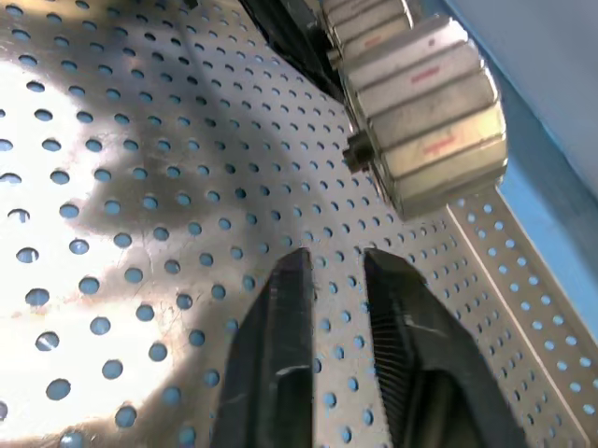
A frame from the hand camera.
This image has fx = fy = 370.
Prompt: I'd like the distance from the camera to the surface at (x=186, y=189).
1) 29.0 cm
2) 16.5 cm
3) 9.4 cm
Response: 2

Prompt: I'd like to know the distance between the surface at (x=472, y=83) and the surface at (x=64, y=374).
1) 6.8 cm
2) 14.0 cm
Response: 2

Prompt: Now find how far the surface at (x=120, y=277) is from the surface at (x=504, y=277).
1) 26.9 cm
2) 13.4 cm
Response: 1

